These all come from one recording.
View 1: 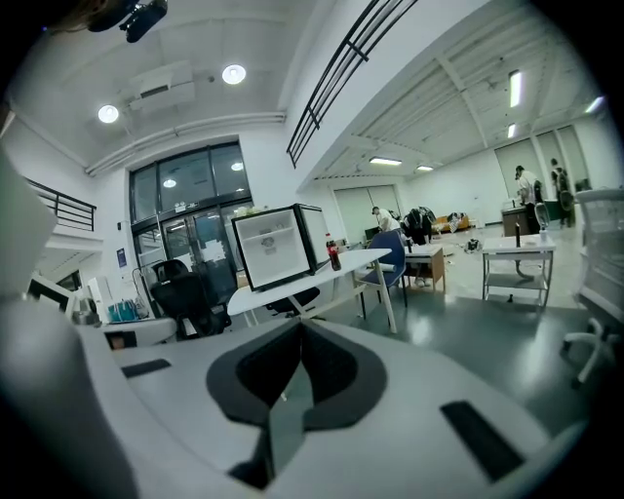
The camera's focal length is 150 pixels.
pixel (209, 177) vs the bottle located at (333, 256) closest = bottle located at (333, 256)
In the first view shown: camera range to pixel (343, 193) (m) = 4.44
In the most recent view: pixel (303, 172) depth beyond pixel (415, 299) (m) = 1.87
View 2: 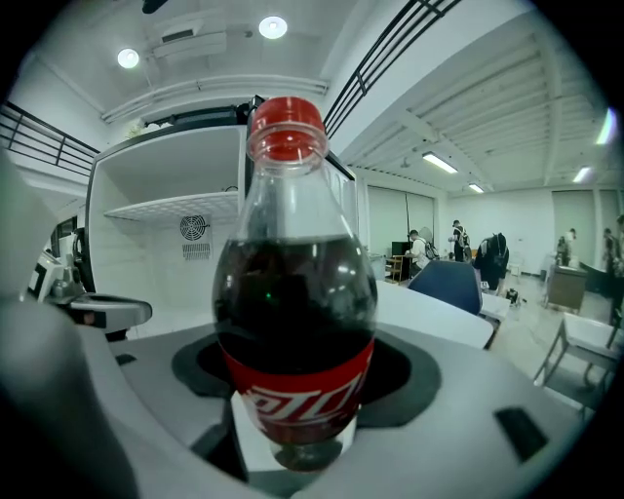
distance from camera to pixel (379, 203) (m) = 3.47
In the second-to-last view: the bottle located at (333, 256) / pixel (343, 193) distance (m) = 4.08
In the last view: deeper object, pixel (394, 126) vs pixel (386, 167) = pixel (386, 167)
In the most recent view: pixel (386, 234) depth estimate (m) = 3.55
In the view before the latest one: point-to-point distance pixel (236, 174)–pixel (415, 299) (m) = 4.51
